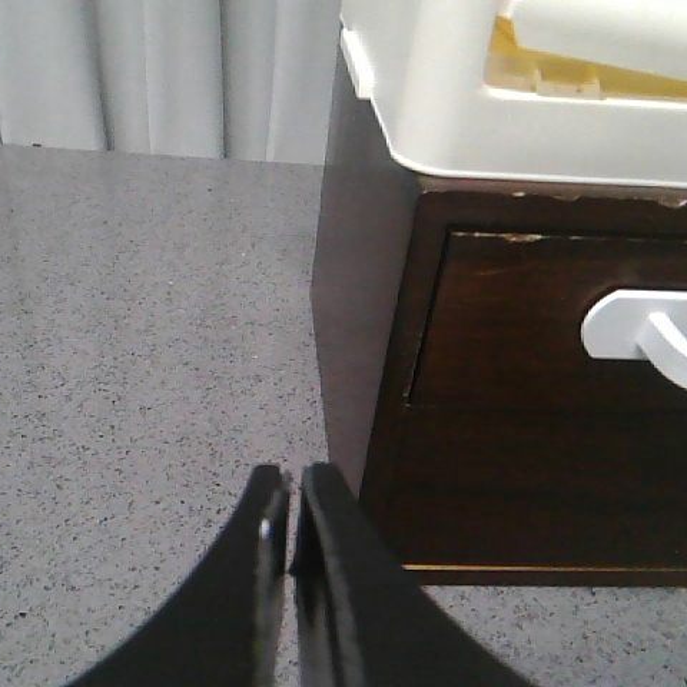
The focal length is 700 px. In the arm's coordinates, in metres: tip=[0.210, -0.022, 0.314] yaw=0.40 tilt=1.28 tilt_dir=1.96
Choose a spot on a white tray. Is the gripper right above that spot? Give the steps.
White tray: pixel (457, 102)
Spot straight below the gripper: below the picture
Gap right in the picture ≈ 0.048 m
Gap up in the picture ≈ 0.142 m
Picture right, in the arm's axes = (cos(yaw), sin(yaw)) = (cos(0.40), sin(0.40)) = (0.921, 0.389)
Picture up, in the arm's axes = (-sin(yaw), cos(yaw)) = (-0.389, 0.921)
Move = gap right · picture right + gap up · picture up = 0.048 · (0.921, 0.389) + 0.142 · (-0.389, 0.921) = (-0.011, 0.149) m
New position = tip + move = (0.210, -0.022) + (-0.011, 0.149) = (0.199, 0.127) m
Length of the move = √((-0.011)² + 0.149²) = 0.149 m
Lined up (within 0.02 m)? 0.149 ≥ 0.02, so no
